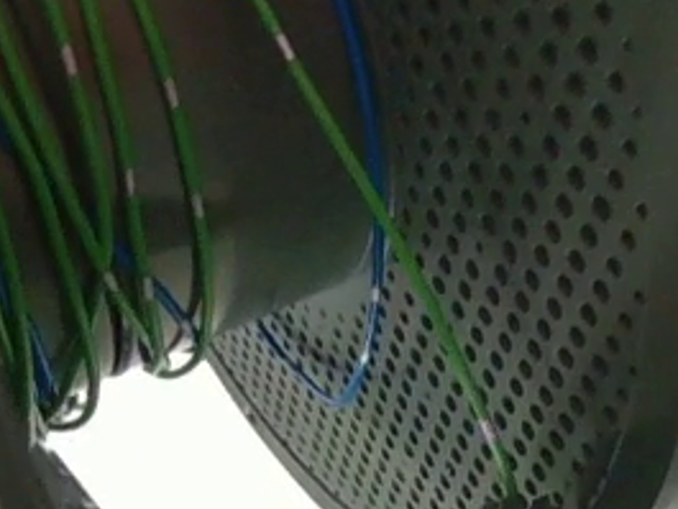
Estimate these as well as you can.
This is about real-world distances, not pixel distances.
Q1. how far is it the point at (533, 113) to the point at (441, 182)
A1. around 0.025 metres

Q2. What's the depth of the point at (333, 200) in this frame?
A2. around 0.162 metres

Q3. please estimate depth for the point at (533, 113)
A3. around 0.126 metres

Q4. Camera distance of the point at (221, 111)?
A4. around 0.149 metres

